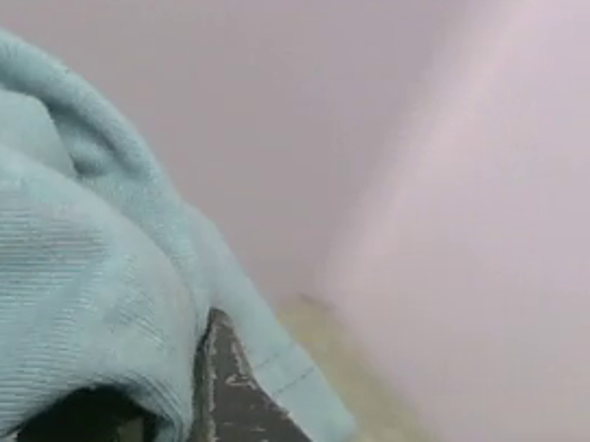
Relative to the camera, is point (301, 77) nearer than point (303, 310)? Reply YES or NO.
YES.
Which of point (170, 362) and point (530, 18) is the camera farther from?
Point (530, 18) is the more distant one.
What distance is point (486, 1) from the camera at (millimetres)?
It's about 894 mm away.
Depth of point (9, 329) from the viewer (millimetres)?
I'd estimate 104 mm.
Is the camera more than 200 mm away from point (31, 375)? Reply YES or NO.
NO.
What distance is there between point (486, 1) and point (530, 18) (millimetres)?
That's roughly 53 mm.
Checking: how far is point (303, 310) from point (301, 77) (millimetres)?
Just about 366 mm.
